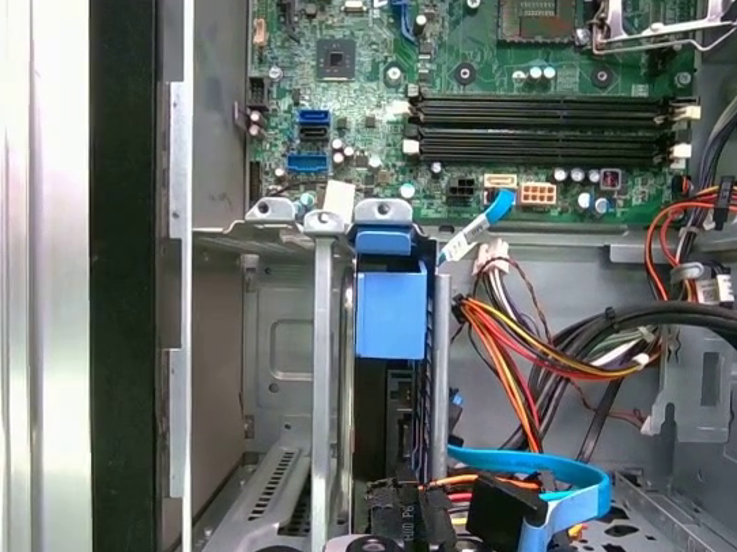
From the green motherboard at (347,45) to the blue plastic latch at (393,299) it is 20 cm.
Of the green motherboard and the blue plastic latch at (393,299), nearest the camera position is the blue plastic latch.
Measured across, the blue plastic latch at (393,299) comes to 2 cm.
